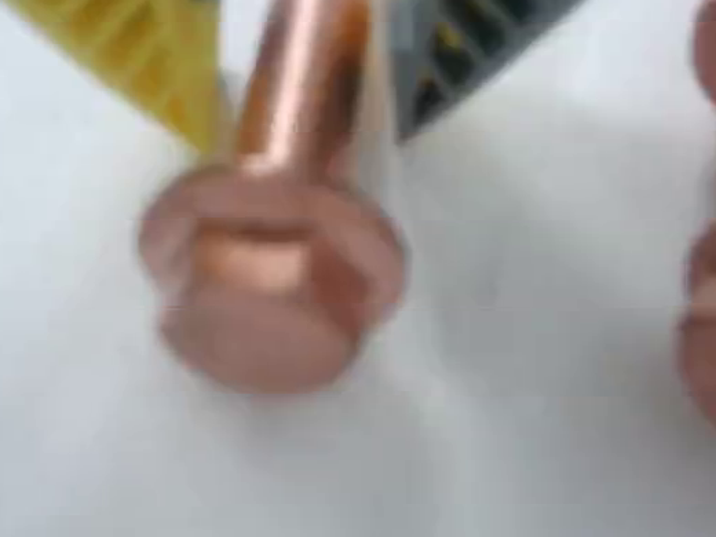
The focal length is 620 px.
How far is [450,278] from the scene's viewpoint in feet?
0.423

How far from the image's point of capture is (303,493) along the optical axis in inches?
6.03

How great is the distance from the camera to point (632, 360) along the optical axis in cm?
13.9

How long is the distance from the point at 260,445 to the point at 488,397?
5.3cm

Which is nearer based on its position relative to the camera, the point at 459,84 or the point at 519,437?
the point at 459,84

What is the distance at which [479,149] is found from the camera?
11.7cm

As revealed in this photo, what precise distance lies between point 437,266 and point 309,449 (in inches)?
2.15

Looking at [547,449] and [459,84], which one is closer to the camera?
[459,84]

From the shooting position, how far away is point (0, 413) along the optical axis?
0.140 m

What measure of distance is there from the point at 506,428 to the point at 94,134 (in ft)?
0.354

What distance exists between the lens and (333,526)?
158 millimetres

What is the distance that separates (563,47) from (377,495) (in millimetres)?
108

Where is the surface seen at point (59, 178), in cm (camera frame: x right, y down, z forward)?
(-5.6, -1.7, 11.8)

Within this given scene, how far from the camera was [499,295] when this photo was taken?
0.429ft

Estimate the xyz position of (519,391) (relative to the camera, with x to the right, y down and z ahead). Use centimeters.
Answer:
(3.6, 2.8, 14.2)

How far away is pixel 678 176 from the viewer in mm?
121
